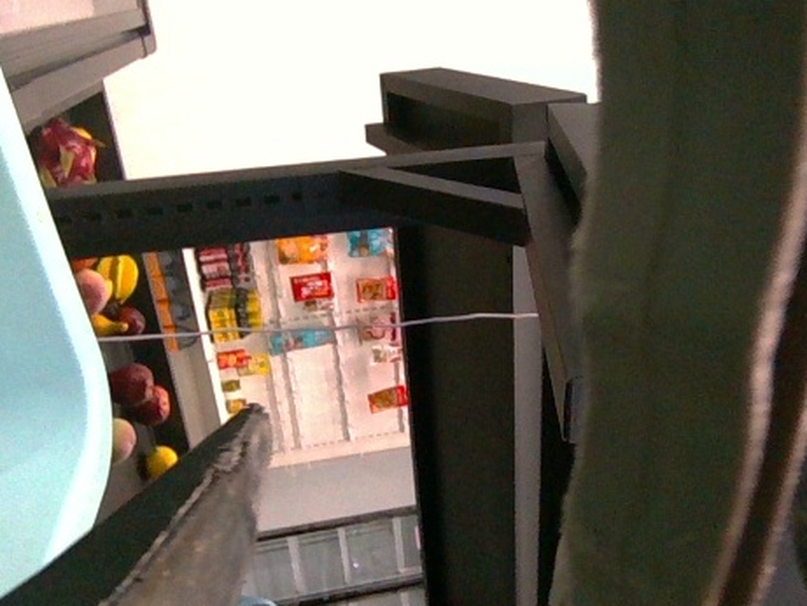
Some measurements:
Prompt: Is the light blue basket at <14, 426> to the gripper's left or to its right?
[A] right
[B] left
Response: B

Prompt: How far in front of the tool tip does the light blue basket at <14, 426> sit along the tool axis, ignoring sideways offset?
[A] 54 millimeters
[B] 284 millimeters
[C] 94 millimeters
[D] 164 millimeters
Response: C

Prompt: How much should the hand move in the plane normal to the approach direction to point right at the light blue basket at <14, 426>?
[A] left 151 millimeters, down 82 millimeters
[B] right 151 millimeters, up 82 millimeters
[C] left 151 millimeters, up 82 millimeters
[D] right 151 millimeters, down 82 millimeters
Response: A

